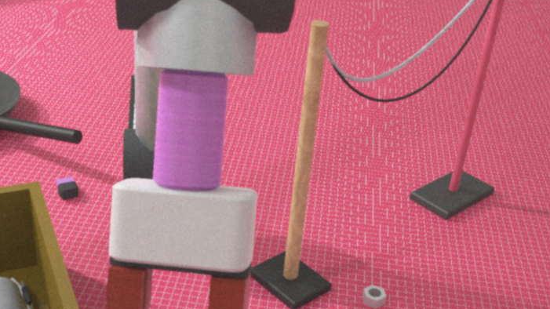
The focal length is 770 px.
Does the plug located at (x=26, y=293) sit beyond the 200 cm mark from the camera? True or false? false
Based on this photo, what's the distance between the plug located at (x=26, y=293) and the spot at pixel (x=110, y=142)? about 39.8 cm
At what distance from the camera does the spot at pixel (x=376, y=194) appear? about 117.8 cm
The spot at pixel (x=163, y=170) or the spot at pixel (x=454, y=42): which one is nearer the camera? the spot at pixel (x=163, y=170)
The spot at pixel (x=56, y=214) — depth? about 106.8 cm
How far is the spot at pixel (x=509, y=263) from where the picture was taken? about 105.6 cm
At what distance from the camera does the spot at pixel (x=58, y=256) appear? about 80.5 cm
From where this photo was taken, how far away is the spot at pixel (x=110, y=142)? about 124.8 cm
